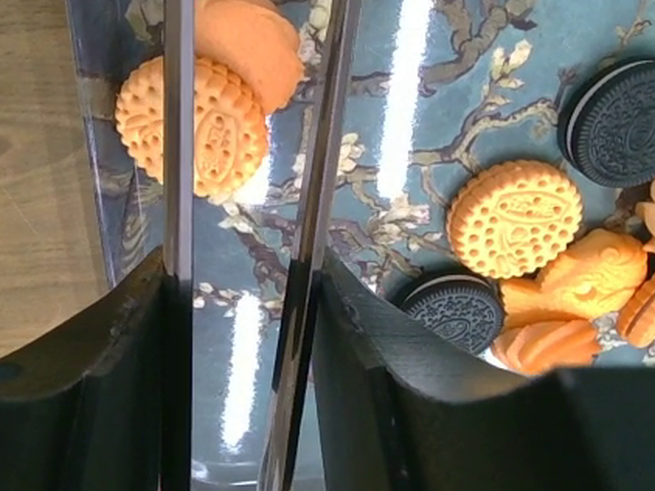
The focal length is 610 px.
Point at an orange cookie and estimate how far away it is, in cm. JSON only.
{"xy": [514, 216], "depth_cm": 21.6}
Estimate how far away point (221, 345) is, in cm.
25.2
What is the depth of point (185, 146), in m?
0.110
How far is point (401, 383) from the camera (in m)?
0.068
